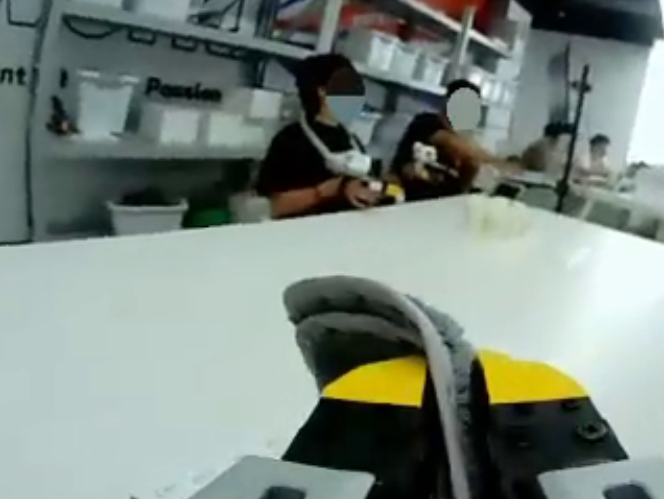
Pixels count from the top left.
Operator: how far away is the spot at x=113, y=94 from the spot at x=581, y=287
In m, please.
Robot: 1.989 m
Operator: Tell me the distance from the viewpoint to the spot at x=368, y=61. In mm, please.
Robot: 2695 mm
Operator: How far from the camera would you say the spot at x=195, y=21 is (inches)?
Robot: 73.2 in
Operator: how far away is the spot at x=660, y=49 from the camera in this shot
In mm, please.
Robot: 4356 mm
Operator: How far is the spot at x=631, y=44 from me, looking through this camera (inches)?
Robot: 182.5 in
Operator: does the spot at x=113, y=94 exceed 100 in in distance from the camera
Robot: no
